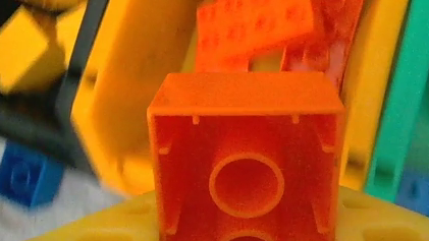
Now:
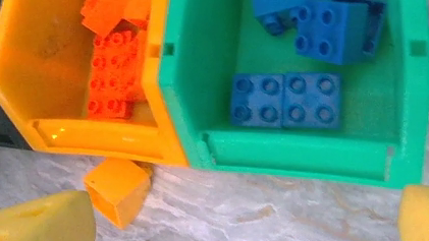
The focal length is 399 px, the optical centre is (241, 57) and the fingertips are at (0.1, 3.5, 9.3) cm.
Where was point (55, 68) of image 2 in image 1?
[150, 89]
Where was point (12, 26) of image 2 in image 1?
[119, 44]
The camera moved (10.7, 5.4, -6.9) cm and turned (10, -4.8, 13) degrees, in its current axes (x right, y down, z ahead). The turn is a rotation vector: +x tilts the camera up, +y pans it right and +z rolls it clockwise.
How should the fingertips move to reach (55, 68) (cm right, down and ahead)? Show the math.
Match in image 1: (150, 89)
Lens distortion: small
With the camera's turn undone = (150, 89) rotated by (-10, 4.8, -13) degrees = (200, 176)
Parallax in x = 200 - 55 = 145 px
Pixels from centre = 200 - 241 = -41 px
Depth = (focal length * move right - pixels from centre * move ahead) / parallax = (399 * 10.7 - (-41) * (-6.9)) / 145 = (4269.3 - 282.9) / 145 = 3986.4 / 145 = 27.5 cm
Right of the camera = (x - centre x) * depth / focal length = (55 - 241) * 27.5 / 399 = -12.8 cm
Down from the camera = (y - centre y) * depth / focal length = (68 - 57) * 27.5 / 399 = 0.8 cm
Offset = (right, down, depth) - fingertips = (-12.8, 0.8, 27.5) - (0.1, 3.5, 9.3) = (-12.9, -2.7, 18.2) cm
Between the fingers? no
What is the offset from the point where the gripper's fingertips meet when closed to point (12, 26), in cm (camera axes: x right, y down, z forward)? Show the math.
Match in image 1: (119, 44)
Lens distortion: small
With the camera's turn undone = (119, 44) rotated by (-10, 4.8, -13) degrees = (161, 137)
Parallax in x = 161 - 12 = 149 px
Pixels from centre = 161 - 241 = -80 px
Depth = (focal length * move right - pixels from centre * move ahead) / parallax = (399 * 10.7 - (-80) * (-6.9)) / 149 = (4269.3 - 552) / 149 = 3717.3 / 149 = 24.9 cm
Right of the camera ~ -14.4 cm
Down from the camera ~ -1.9 cm
Offset = (right, down, depth) - fingertips = (-14.4, -1.9, 24.9) - (0.1, 3.5, 9.3) = (-14.5, -5.4, 15.6) cm
Between the fingers? no
